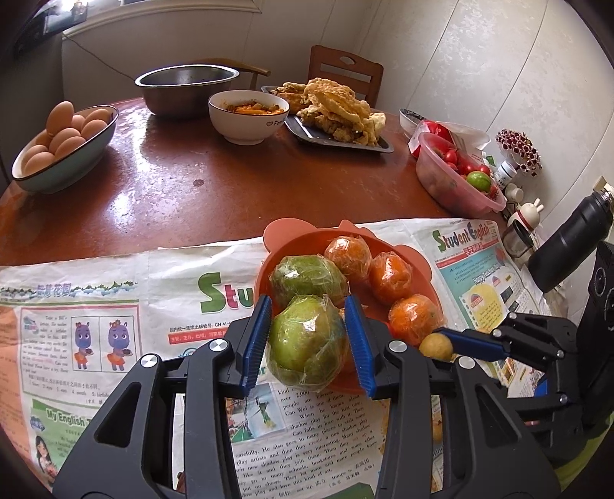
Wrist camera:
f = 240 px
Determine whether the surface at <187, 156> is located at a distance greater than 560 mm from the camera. No
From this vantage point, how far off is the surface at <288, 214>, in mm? 241 mm
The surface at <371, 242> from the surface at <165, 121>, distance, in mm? 371 mm
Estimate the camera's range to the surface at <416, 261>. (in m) 0.21 m
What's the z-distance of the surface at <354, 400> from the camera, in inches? 6 in
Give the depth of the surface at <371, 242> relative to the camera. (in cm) 21 cm
